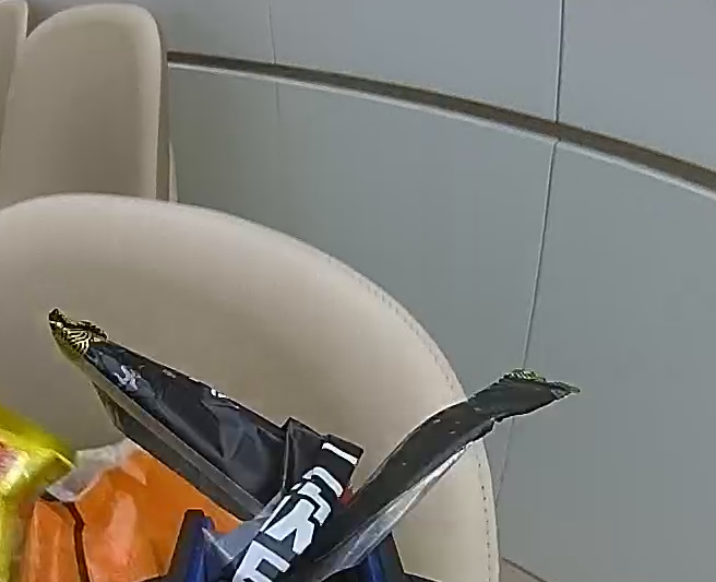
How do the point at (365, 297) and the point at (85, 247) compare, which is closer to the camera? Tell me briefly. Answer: Closer: the point at (365, 297)
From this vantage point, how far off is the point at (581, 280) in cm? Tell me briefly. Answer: The depth is 77.2 centimetres.
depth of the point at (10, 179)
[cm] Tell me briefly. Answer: The depth is 102.4 centimetres.
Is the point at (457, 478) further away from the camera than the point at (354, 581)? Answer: yes
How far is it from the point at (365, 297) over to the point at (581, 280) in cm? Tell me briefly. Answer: They're about 57.6 centimetres apart.
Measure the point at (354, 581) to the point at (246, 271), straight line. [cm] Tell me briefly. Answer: approx 18.4 centimetres
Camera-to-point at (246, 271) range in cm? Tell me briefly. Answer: Approximately 27.6 centimetres.
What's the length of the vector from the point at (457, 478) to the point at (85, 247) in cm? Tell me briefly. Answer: Close to 20.2 centimetres.
